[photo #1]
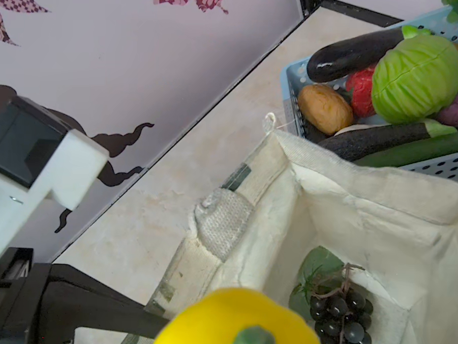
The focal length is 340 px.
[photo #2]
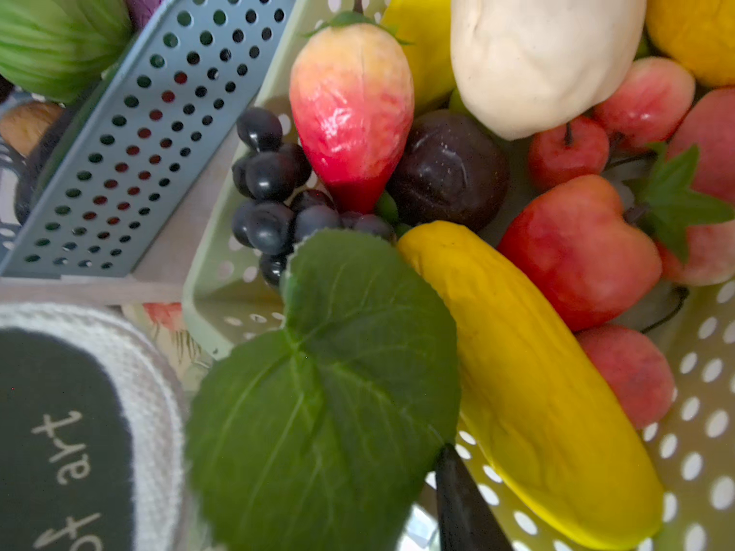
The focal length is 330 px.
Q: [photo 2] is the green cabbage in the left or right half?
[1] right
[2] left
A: 2
